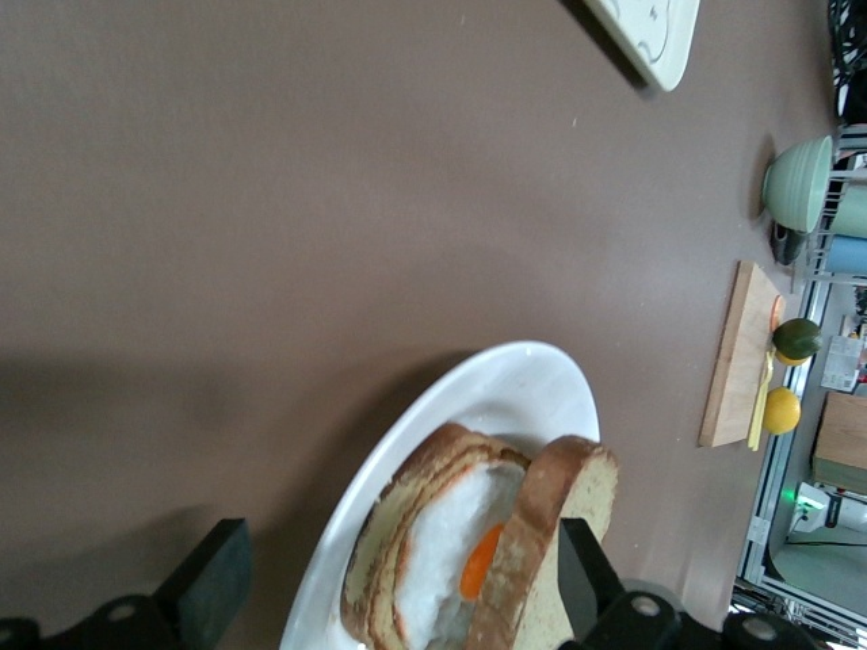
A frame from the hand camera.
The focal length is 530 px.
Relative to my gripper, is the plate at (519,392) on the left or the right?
From what I can see, right.
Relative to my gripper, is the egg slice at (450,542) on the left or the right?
From what I can see, right.
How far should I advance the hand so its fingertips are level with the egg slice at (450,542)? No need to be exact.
Close to 5 cm.
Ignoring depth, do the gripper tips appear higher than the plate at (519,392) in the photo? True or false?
False.
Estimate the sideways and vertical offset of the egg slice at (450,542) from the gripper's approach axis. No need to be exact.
You'd move 2 cm right and 3 cm down.
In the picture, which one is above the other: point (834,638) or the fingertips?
The fingertips appear above point (834,638) in the picture.
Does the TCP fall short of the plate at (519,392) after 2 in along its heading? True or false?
true
